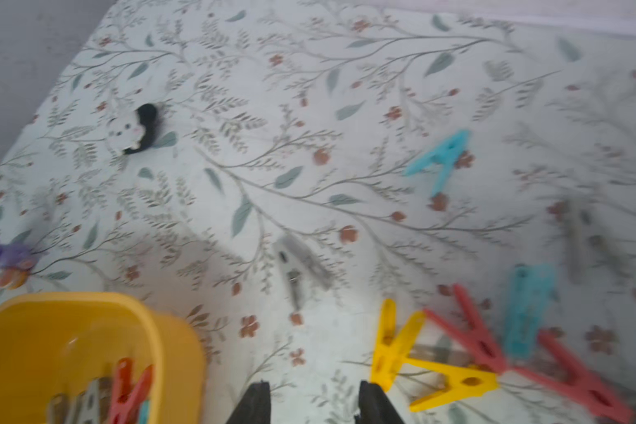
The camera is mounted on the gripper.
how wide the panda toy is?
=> About 2.0 in, judging by the image.
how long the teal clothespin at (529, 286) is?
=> Around 2.4 in long.
